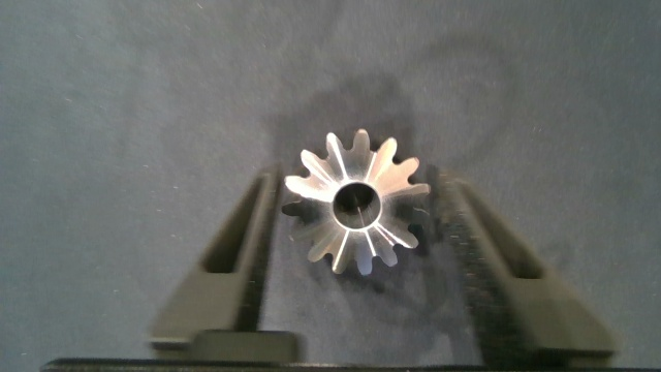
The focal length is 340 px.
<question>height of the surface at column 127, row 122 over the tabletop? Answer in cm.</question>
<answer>0.0</answer>
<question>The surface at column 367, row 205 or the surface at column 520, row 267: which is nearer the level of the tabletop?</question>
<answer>surface at column 367, row 205</answer>
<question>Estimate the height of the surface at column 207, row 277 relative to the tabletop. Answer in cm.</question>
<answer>7.1</answer>
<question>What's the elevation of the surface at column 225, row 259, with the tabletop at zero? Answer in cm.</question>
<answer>6.3</answer>
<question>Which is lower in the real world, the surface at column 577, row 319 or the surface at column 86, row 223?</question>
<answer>surface at column 86, row 223</answer>
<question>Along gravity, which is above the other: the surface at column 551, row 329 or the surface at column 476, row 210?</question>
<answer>surface at column 551, row 329</answer>
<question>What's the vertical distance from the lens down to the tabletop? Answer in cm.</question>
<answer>14.2</answer>
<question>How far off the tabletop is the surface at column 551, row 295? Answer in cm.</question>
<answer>7.3</answer>
